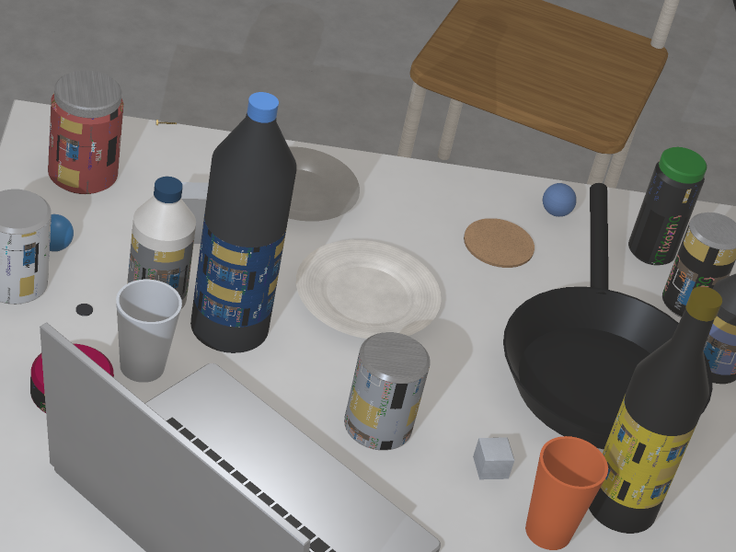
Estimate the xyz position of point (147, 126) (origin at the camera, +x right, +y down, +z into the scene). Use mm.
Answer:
(-280, -190, 2083)

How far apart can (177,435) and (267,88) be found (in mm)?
2475

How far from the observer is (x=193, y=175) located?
79.72 inches

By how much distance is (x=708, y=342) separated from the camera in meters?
1.871

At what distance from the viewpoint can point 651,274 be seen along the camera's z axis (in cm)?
202.8

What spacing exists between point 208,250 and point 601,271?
1.612ft

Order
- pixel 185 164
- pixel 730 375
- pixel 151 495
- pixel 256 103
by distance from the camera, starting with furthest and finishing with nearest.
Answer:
pixel 185 164
pixel 730 375
pixel 256 103
pixel 151 495

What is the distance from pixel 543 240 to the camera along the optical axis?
80.43 inches

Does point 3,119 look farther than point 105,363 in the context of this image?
Yes

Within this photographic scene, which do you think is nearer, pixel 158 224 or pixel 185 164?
pixel 158 224

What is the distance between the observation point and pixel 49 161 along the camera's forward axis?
195.6 cm

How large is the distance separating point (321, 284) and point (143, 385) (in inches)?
10.40

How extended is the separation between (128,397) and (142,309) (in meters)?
0.317

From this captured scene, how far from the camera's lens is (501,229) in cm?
203.9

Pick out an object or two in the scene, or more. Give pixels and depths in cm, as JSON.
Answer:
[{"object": "bottle", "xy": [244, 231], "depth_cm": 168.8}]

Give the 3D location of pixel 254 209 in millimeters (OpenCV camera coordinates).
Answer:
(-116, -68, 1669)

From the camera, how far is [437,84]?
3140mm

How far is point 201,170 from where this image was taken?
2.034 m
